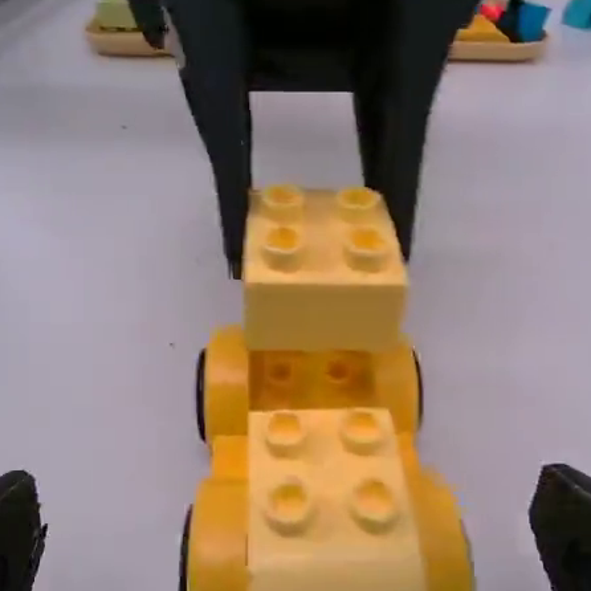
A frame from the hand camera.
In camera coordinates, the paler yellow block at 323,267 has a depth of 10.4 centimeters.
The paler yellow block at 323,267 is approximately 3.2 centimeters in width.
